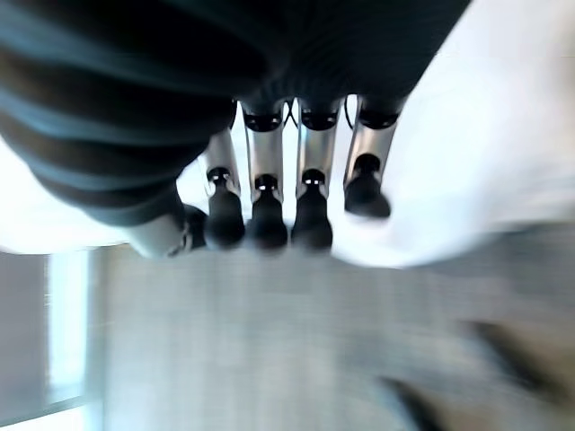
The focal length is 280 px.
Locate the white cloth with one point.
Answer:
(485,153)

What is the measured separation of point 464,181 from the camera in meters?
0.255

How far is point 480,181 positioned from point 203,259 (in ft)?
3.296

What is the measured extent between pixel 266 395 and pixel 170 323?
535mm

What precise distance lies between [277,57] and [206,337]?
1144mm

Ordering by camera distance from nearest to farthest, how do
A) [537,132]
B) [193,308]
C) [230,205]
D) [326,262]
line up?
[230,205]
[537,132]
[326,262]
[193,308]

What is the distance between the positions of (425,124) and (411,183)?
0.197 ft

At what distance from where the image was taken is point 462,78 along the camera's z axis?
0.202 m

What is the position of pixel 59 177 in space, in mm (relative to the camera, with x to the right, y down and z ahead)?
(-49, -12, 65)

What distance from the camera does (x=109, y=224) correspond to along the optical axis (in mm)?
82

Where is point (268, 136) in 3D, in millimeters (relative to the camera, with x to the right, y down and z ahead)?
(-2, -39, 119)

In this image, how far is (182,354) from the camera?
1.147 m

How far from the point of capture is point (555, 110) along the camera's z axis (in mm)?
196

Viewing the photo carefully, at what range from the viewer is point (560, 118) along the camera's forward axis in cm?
19.8

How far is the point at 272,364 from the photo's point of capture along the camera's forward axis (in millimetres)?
903

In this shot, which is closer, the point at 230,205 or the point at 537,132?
the point at 230,205

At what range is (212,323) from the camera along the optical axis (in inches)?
42.03

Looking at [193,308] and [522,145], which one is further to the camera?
[193,308]
